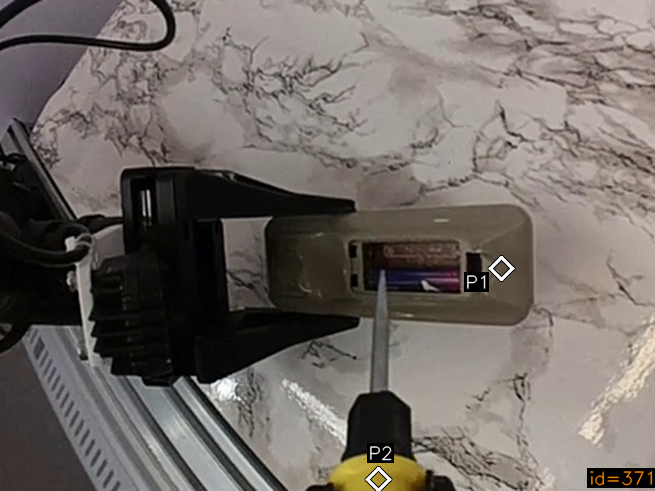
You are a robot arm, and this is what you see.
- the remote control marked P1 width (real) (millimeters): 47
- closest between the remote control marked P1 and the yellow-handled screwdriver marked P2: yellow-handled screwdriver
